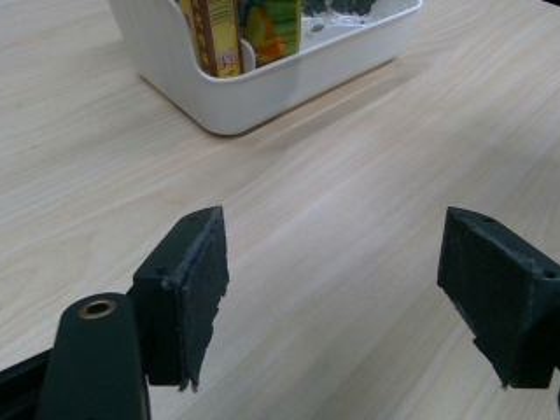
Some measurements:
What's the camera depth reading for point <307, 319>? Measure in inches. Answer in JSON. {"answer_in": 7.3}
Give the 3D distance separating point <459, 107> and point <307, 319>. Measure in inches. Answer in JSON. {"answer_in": 8.9}
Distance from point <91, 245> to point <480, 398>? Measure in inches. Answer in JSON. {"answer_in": 8.1}
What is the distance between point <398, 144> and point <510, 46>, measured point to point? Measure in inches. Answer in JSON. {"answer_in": 8.7}
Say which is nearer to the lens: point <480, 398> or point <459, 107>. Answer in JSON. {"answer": "point <480, 398>"}
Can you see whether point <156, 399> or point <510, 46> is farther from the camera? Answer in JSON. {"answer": "point <510, 46>"}
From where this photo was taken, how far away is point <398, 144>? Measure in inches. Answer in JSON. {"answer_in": 10.7}
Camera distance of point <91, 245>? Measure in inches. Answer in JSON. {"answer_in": 8.2}
